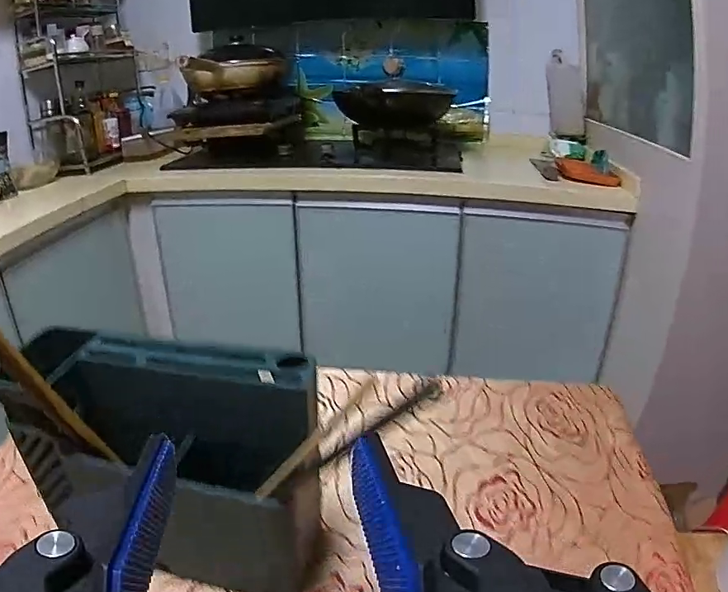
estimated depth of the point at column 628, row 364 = 978 mm
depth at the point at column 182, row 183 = 1122 mm
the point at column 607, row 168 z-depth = 1058 mm
